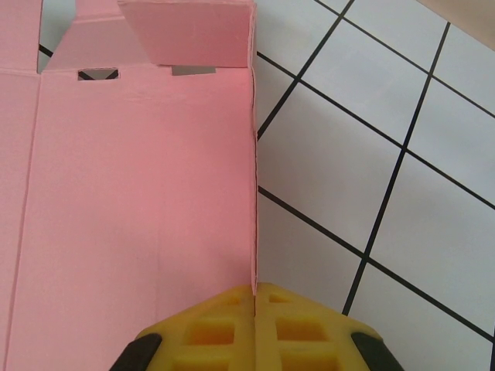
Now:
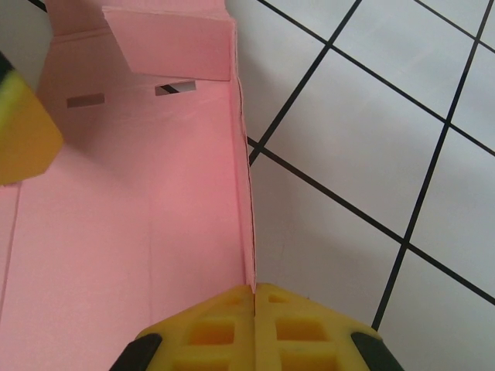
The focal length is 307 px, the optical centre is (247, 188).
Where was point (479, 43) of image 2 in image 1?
[432, 77]
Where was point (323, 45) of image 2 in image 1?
[292, 79]
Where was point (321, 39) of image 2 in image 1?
[290, 74]
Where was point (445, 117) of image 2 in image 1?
[402, 144]
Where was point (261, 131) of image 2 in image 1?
hidden
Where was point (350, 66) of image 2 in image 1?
[318, 98]
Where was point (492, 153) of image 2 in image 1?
[444, 175]
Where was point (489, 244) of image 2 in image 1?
[440, 257]
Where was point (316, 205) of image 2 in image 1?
[285, 224]
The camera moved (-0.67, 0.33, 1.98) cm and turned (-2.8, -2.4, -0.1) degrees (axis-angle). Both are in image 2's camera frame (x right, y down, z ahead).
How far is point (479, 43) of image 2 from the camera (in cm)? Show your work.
Match in image 1: (432, 77)
Lens distortion: small
Corrected for the turn = (432, 77) rotated by (2.8, 2.4, 0.1) degrees = (454, 57)
Disparity in x = 454 − 479 = -25 px
Pixels from centre = 454 − 247 = 207 px
Depth = (focal length × move right − pixels from centre × move ahead) ÷ disparity = (307 × (-0.67) − 207 × 1.98) ÷ (-25) = (-205.69 − 409.86) ÷ (-25) = -615.55 ÷ (-25) = 24.6 cm
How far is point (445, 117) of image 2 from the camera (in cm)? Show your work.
Match in image 1: (402, 144)
Lens distortion: small
Corrected for the turn = (402, 144) rotated by (2.8, 2.4, 0.1) degrees = (420, 128)
Disparity in x = 420 − 445 = -25 px
Pixels from centre = 420 − 247 = 173 px
Depth = (focal length × move right − pixels from centre × move ahead) ÷ disparity = (307 × (-0.67) − 173 × 1.98) ÷ (-25) = (-205.69 − 342.54) ÷ (-25) = -548.23 ÷ (-25) = 21.9 cm
